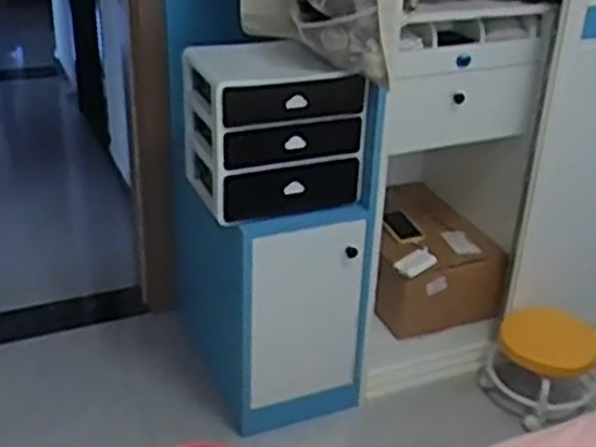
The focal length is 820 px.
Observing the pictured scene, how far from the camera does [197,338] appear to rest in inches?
87.38

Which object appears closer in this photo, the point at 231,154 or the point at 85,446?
the point at 231,154

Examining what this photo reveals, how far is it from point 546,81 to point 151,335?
1264 millimetres

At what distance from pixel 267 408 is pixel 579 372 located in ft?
2.61

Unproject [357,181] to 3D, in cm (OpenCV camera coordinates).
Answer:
(13.1, -9.4, 180.7)

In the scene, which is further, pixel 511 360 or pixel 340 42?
pixel 511 360

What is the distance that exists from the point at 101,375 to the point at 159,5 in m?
0.97

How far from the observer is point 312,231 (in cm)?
183.6

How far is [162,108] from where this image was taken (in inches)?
82.99

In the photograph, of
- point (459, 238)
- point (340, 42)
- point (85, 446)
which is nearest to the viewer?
point (340, 42)

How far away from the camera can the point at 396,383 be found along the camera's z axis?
2.13 meters

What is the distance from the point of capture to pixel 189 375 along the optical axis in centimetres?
213.4

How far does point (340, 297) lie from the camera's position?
6.356ft

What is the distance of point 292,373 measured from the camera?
2.01m

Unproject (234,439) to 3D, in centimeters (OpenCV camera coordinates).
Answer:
(-15.7, 53.6, 203.4)

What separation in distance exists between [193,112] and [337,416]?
85.1cm

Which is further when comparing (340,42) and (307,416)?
(307,416)

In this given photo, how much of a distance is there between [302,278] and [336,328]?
0.19 metres

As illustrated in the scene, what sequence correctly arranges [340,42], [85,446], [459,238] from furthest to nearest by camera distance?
1. [459,238]
2. [85,446]
3. [340,42]

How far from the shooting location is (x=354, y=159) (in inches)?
70.49

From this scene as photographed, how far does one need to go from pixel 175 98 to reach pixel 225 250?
470 mm

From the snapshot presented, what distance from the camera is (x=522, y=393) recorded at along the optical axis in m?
2.08

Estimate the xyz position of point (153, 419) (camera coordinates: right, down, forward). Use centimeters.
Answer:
(-35.7, 48.5, 204.0)
